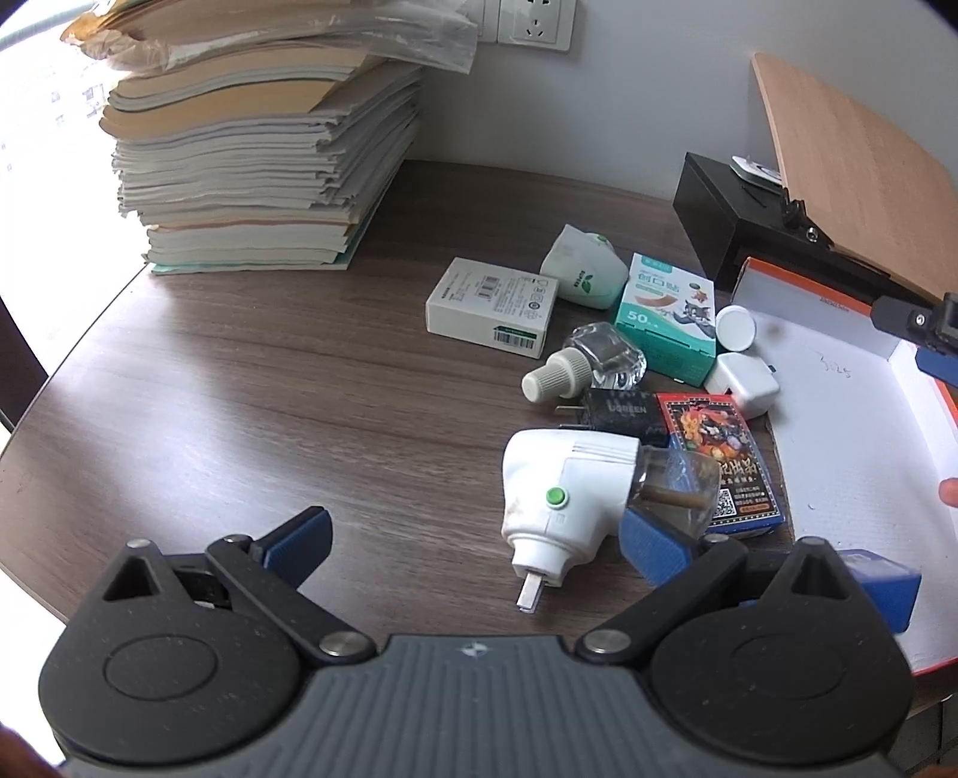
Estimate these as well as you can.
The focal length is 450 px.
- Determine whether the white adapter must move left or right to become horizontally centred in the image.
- Left.
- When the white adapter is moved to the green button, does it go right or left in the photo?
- Left.
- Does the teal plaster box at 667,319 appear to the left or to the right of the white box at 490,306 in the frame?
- Right.
